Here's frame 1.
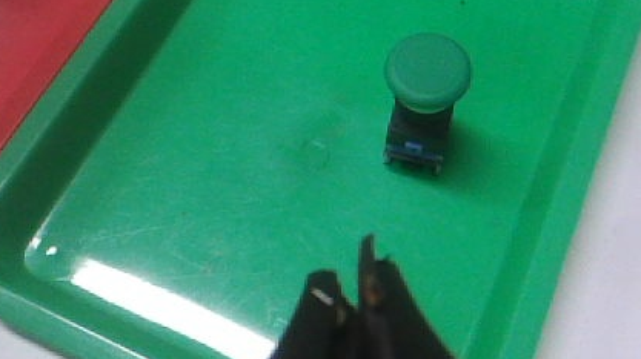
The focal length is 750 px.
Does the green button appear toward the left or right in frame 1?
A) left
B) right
B) right
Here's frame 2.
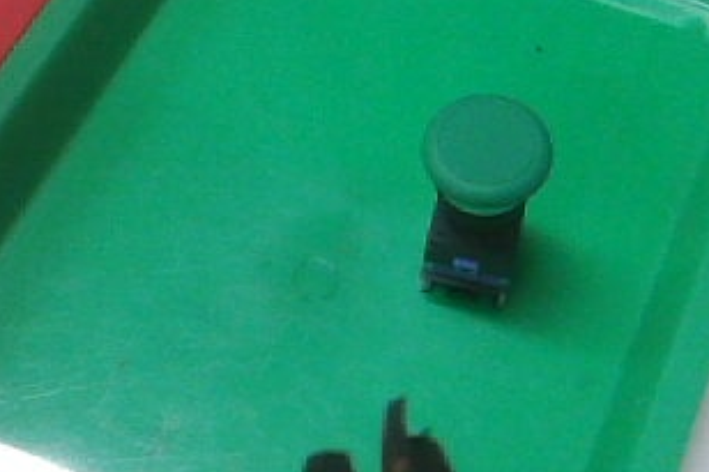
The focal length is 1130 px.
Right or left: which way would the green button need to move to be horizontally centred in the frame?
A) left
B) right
A) left
